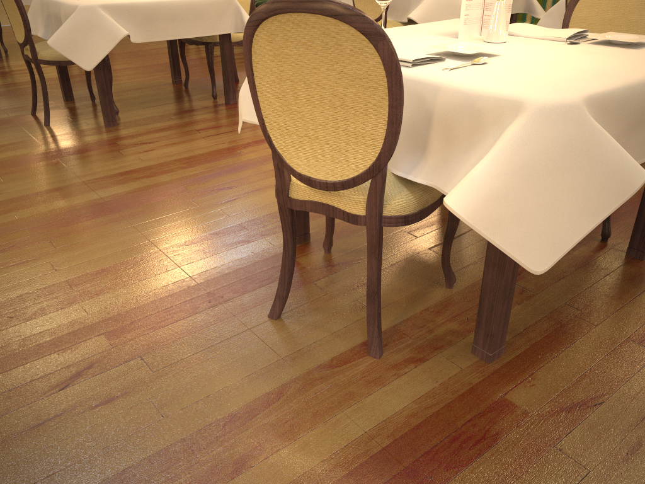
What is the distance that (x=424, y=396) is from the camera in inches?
57.8

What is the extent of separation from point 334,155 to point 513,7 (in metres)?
4.09

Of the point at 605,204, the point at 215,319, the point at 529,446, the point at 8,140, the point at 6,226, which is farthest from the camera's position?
the point at 8,140

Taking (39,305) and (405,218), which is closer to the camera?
(405,218)

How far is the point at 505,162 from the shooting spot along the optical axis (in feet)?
3.84

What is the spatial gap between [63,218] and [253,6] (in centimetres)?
260

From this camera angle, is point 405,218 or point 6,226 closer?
point 405,218

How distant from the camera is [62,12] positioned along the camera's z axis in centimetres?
356

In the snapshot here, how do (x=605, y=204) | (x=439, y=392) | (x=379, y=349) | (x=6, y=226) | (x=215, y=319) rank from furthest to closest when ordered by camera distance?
1. (x=6, y=226)
2. (x=215, y=319)
3. (x=379, y=349)
4. (x=439, y=392)
5. (x=605, y=204)

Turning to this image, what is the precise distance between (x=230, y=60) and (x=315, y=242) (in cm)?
235

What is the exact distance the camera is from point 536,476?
1245 millimetres

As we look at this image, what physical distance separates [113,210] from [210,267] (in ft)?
2.41

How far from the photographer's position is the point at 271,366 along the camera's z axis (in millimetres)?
1579

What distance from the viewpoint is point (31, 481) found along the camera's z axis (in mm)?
1247

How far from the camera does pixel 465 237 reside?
2253 millimetres

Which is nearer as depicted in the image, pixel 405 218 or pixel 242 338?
pixel 405 218

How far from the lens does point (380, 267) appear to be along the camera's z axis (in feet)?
5.06

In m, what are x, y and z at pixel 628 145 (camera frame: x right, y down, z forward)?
(0.80, -0.25, 1.45)

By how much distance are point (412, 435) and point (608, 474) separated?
0.43 metres

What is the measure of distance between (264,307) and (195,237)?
1.97ft

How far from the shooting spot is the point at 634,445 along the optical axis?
1.32 metres

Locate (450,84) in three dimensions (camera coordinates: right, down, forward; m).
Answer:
(0.31, -0.38, 1.36)

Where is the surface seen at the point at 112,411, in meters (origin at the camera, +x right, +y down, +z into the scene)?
(-0.54, 0.44, 1.43)
